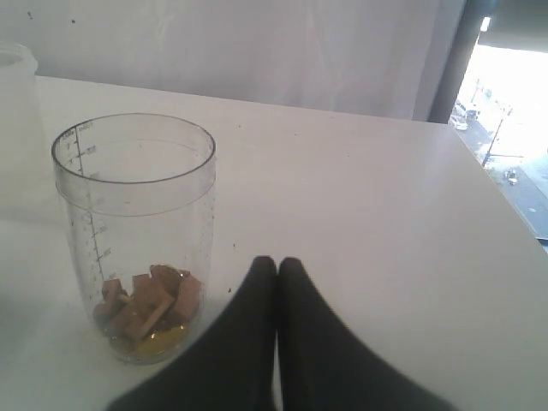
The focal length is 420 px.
Q1. I need to know which is nearer the camera, pixel x=223, y=301 or the measuring cup at x=132, y=231.
A1. The measuring cup at x=132, y=231.

Q2. How far are pixel x=223, y=301 and the measuring cup at x=132, y=231 from each other (cm)? Roughly is fine. Write numbers in words.
A2. Fifteen centimetres.

Q3. distance from pixel x=309, y=332 to pixel x=132, y=98 (cm)? Roughly is fine. Write numbers in words.
A3. Sixty-nine centimetres.

